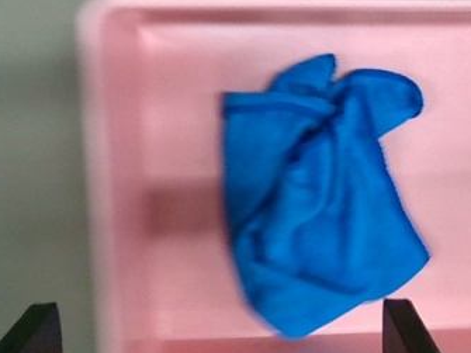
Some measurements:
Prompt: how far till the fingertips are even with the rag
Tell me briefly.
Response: Still 161 mm.

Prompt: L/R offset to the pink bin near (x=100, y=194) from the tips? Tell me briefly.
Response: For the pink bin: 61 mm to the left.

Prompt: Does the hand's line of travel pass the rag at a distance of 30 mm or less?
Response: Nope.

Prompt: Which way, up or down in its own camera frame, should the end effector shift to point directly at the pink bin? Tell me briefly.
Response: Up, in the image.

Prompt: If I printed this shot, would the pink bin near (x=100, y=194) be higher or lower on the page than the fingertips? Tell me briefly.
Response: In the shot, the pink bin near (x=100, y=194) appears higher than the fingertips.

